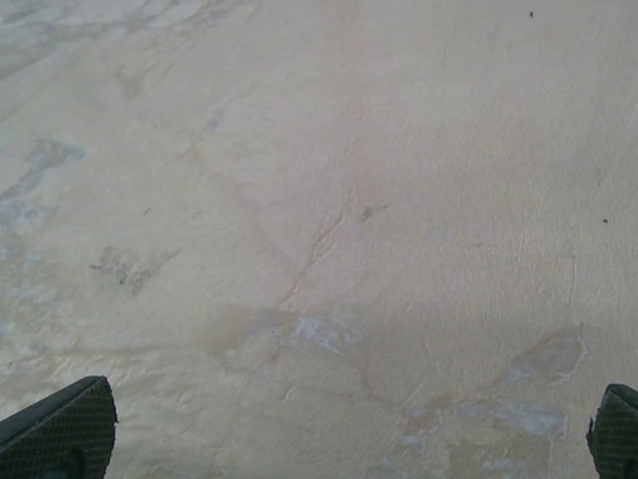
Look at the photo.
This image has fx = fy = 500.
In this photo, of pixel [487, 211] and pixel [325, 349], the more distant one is pixel [487, 211].
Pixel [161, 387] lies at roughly 170mm from the camera.
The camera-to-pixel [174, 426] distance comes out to 161mm.
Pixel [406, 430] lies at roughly 149mm from the camera.
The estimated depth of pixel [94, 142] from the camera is 258mm.
